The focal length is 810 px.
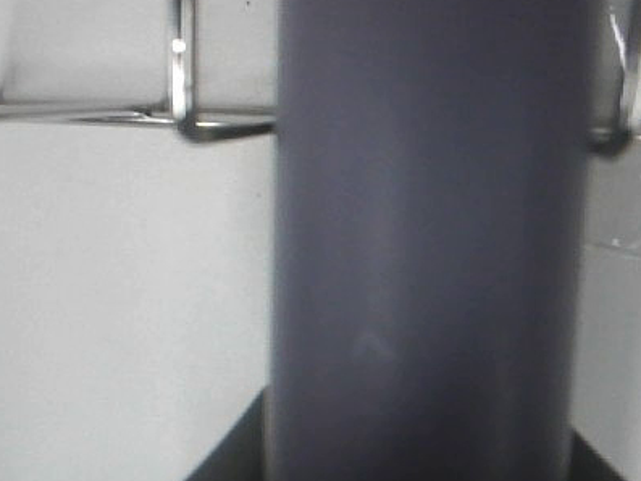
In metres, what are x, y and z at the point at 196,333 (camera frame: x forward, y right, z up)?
(0.193, -0.029, -0.022)

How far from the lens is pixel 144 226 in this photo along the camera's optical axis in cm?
18.9

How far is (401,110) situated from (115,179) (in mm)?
128

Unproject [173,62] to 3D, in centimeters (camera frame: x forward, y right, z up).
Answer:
(17.9, -3.2, 3.9)

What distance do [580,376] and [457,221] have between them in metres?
0.12

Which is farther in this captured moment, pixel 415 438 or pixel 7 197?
pixel 7 197

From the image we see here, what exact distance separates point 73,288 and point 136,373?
0.082 ft

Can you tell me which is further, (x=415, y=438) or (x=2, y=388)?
(x=2, y=388)

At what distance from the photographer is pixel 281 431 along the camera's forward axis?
0.08 metres

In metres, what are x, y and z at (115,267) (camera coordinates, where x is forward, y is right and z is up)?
(0.193, -0.047, -0.006)

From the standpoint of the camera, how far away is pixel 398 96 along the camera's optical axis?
0.07 metres

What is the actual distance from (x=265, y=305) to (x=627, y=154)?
8.7cm

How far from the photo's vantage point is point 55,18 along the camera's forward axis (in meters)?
0.18

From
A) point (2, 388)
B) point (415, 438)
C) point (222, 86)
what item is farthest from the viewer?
point (2, 388)

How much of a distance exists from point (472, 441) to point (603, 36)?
4.49 inches

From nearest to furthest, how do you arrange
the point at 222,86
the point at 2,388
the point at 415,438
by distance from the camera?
the point at 415,438 → the point at 222,86 → the point at 2,388

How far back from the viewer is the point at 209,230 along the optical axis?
187 mm

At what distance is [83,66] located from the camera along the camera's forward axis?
182 millimetres

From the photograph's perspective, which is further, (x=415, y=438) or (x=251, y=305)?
(x=251, y=305)

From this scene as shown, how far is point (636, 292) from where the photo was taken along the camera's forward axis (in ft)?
0.57

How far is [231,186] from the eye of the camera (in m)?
0.18

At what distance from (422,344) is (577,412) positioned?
12.3 cm

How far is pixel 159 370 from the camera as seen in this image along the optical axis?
0.20 m
